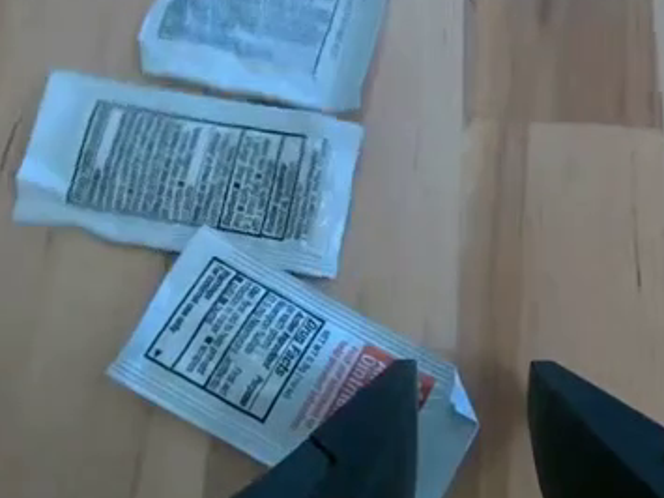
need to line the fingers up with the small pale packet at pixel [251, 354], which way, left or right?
left

